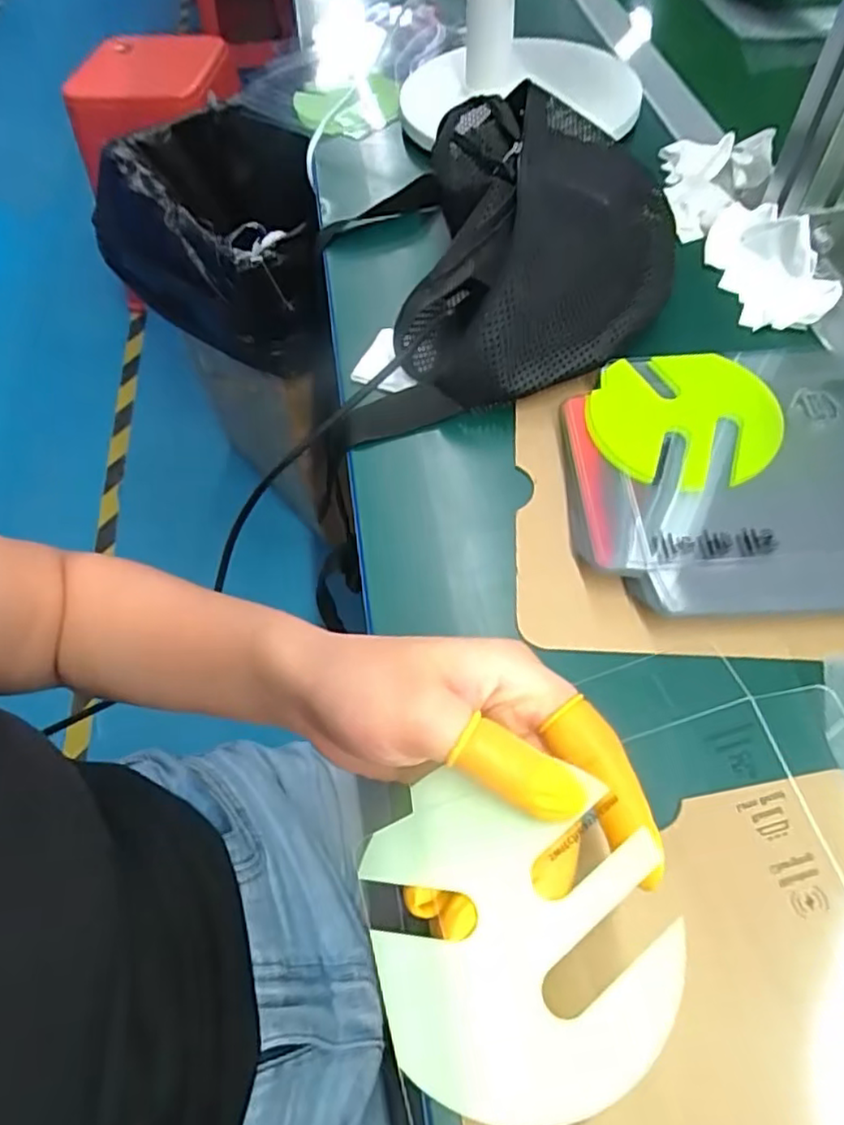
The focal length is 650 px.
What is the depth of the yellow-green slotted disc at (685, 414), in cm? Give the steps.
Opposite edges: (585, 423), (784, 423)
Real size ≈ 10.6 cm
Size in the image = 784 − 585 = 199 px
Distance = focal length × real size / size in the image = 650 × 10.6 / 199 = 34.6 cm
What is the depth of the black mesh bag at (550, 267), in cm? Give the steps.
Opposite edges: (524, 84), (524, 397)
Real size ≈ 20.0 cm
Size in the image = 397 − 84 = 313 px
Distance = focal length × real size / size in the image = 650 × 20.0 / 313 = 41.5 cm
